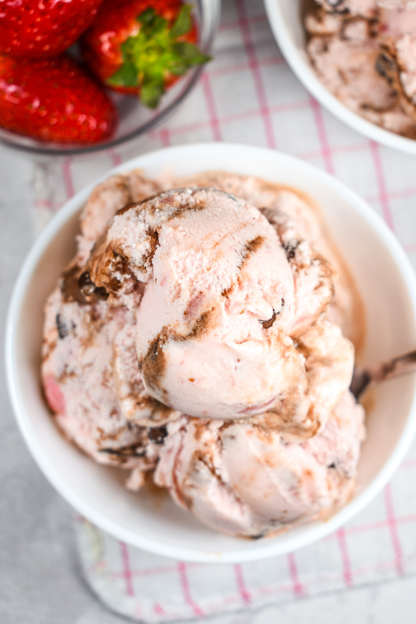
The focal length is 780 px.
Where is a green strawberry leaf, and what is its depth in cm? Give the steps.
Location: (190, 53)
Edges: (172, 44), (206, 62)
Size in the image = sqrt((206 - 172)^2 + (62 - 44)^2) = 38 px
Physical size ≈ 1.3 cm
Depth = focal length * physical size / size in the image = 780 * 1.3 / 38 = 26.7 cm
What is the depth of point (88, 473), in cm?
25.0
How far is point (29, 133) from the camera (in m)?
0.26
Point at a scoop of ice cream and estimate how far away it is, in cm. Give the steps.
Location: (212, 301)
Edges: (140, 203), (300, 419)
Size in the image = sqrt((300 - 140)^2 + (419 - 203)^2) = 269 px
Physical size ≈ 6.8 cm
Depth = focal length * physical size / size in the image = 780 * 6.8 / 269 = 19.7 cm
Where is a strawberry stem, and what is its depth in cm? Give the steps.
Location: (156, 54)
Edges: (133, 85), (191, 5)
Size in the image = sqrt((191 - 133)^2 + (85 - 5)^2) = 99 px
Physical size ≈ 3.2 cm
Depth = focal length * physical size / size in the image = 780 * 3.2 / 99 = 25.2 cm
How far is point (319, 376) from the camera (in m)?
0.21
